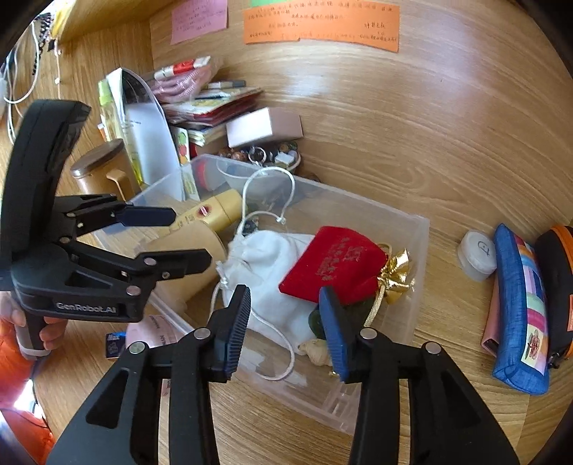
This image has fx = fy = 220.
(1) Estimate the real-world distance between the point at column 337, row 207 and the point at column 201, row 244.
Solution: 0.121 m
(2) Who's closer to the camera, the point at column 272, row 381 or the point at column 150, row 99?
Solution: the point at column 272, row 381
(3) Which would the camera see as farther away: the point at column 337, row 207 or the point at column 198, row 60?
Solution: the point at column 198, row 60
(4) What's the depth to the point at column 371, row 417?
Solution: 0.040 m
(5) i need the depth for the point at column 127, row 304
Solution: 0.083 m
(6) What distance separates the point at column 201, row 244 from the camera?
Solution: 0.170 m
